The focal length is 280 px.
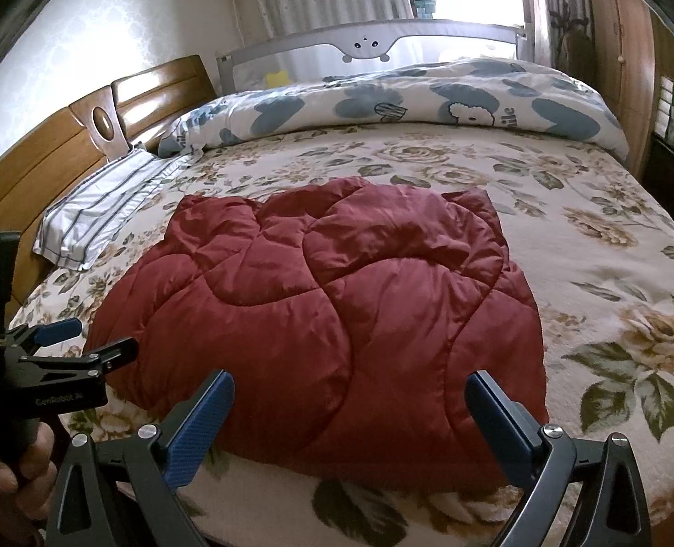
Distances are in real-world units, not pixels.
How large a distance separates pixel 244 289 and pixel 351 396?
0.115 meters

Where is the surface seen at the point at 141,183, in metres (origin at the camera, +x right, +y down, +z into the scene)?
(-0.674, -0.320, 0.761)

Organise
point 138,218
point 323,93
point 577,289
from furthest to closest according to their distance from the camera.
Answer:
point 323,93, point 138,218, point 577,289

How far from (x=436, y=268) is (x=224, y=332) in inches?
6.56

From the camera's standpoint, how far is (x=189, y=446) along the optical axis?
0.220ft

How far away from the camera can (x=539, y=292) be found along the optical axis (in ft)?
0.846

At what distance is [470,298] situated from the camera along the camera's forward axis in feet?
0.618

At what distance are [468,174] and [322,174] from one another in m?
0.298

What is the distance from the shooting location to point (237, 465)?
18.3 centimetres

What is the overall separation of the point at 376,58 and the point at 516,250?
4.483 feet

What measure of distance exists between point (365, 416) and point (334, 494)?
8.4 cm

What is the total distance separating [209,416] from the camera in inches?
3.31

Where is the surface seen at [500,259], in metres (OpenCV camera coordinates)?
(0.141, -0.014, 0.214)

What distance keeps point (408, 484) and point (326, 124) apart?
92.1 cm

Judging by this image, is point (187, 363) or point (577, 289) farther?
point (577, 289)

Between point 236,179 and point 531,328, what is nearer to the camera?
point 531,328

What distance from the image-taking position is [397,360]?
16.1cm

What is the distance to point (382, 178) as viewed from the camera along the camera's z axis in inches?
20.10

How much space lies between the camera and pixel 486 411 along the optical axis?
0.082 metres

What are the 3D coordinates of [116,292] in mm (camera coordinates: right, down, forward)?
(-239, 17, 234)

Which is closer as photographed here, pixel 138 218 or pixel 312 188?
pixel 312 188

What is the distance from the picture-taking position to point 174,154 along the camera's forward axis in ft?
3.165

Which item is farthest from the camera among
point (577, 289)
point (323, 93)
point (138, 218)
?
point (323, 93)
